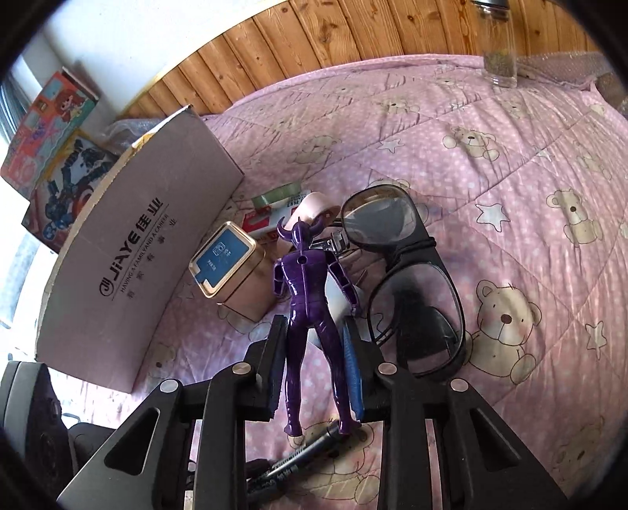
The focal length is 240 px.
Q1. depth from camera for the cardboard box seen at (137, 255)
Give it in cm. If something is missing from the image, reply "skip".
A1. Estimated at 18.7cm.

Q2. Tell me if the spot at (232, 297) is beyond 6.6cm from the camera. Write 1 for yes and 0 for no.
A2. 1

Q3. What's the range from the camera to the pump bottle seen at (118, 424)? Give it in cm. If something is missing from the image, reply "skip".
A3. skip

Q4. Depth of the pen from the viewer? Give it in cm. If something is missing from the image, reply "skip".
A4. Depth: 9.9cm.

